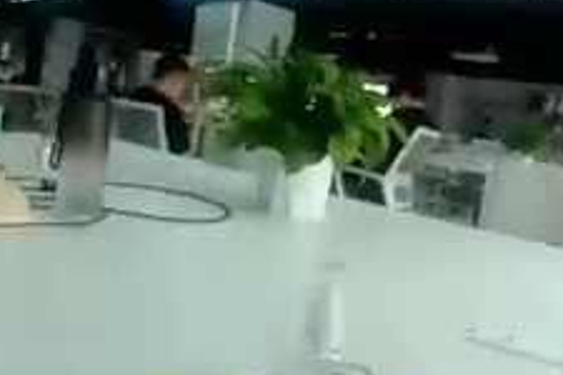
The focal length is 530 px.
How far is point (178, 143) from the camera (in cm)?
298.5
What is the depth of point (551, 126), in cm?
498.7
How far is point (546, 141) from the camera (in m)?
4.948
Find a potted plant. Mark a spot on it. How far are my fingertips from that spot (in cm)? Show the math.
Where the fingertips would meet: pixel (370, 355), depth: about 12.8 cm
Potted plant: pixel (296, 103), depth: about 91.2 cm
Ahead = object depth - fingertip depth = 91.2 - 12.8 = 78.4 cm
Right of the fingertips: about -6.2 cm
Down from the fingertips: about -11.5 cm
Distance = sqrt(ahead^2 + right^2 + down^2) = sqrt(78.4^2 + (-6.2)^2 + (-11.5)^2) = 79.5 cm
